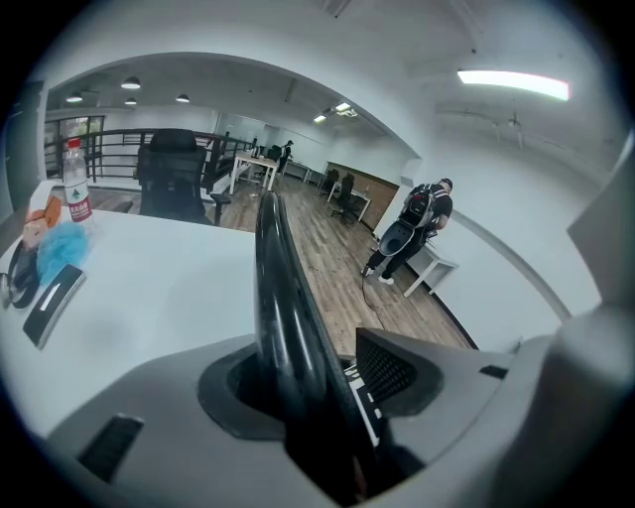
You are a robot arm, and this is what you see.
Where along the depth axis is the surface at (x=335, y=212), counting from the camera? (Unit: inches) 153.3
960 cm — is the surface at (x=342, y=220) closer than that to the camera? Yes
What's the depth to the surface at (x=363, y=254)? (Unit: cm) 263.8
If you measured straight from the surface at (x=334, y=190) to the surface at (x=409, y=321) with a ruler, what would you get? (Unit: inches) 189.2
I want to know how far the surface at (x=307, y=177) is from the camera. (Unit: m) 5.914
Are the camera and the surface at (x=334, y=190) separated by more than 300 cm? Yes
